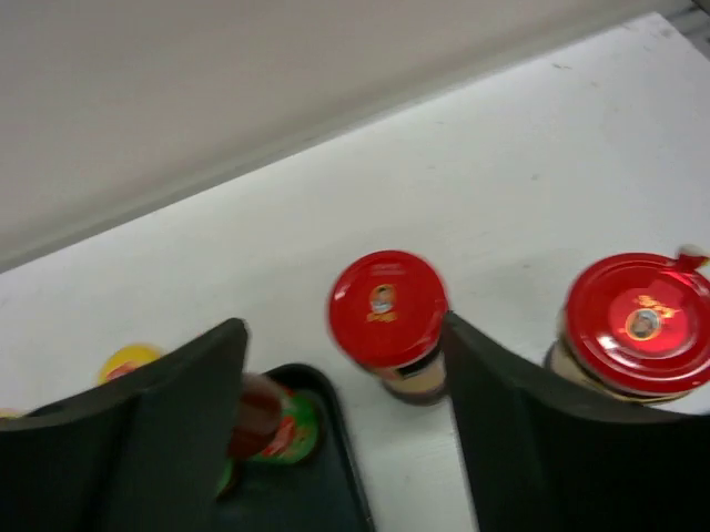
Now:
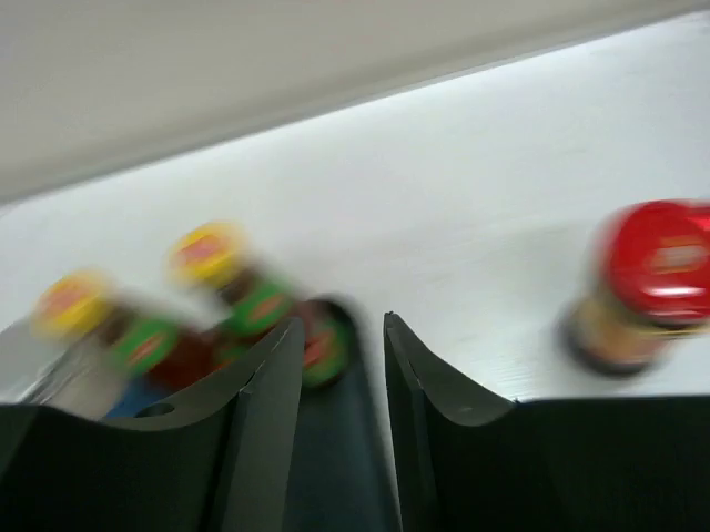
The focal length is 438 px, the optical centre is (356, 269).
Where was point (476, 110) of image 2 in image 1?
[439, 138]
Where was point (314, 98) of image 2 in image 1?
[272, 140]
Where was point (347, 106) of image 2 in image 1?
[307, 146]
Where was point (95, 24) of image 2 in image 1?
[29, 97]
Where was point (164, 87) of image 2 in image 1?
[114, 148]
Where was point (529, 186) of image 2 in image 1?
[502, 217]
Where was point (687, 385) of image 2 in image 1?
hidden
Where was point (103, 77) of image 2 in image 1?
[48, 146]
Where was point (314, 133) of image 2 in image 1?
[275, 178]
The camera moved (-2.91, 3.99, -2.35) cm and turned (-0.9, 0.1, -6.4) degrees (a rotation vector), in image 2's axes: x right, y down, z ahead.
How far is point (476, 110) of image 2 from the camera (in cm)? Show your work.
Same point in image 1: (439, 138)
Lens distortion: small
Without the rotation = (439, 138) rotated by (0.9, -0.1, 6.4) degrees = (453, 141)
Disparity in y = 141 - 110 = 31 px
Pixels from centre = 141 - 269 = -128 px
Depth = (focal length * move down - pixels from centre * move ahead) / disparity = (438 * 3.99 - (-128) * (-2.35)) / 31 = (1747.62 - 300.8) / 31 = 1446.82 / 31 = 46.7 cm
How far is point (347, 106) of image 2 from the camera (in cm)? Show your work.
Same point in image 1: (307, 146)
Lens distortion: small
Without the rotation = (307, 146) rotated by (0.9, -0.1, 6.4) degrees = (320, 134)
Disparity in y = 134 - 106 = 28 px
Pixels from centre = 134 - 269 = -135 px
Depth = (focal length * move down - pixels from centre * move ahead) / disparity = (438 * 3.99 - (-135) * (-2.35)) / 28 = (1747.62 - 317.25) / 28 = 1430.37 / 28 = 51.1 cm
